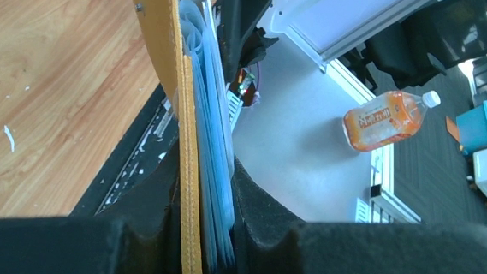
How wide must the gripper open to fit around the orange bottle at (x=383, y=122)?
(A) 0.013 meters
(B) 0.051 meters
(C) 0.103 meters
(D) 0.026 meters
C
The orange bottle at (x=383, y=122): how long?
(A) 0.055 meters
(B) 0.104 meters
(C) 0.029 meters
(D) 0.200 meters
D
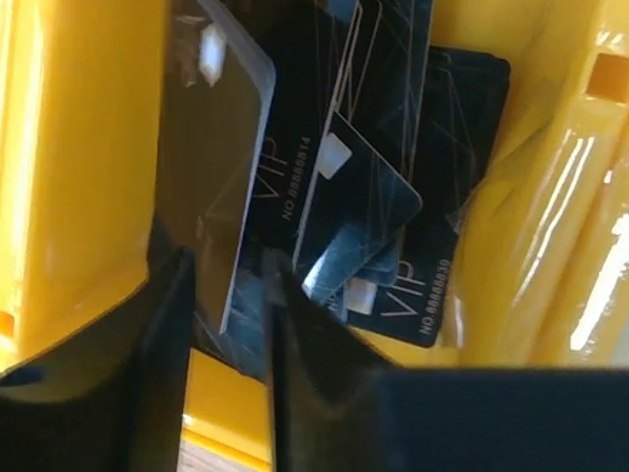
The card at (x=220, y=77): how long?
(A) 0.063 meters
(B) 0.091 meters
B
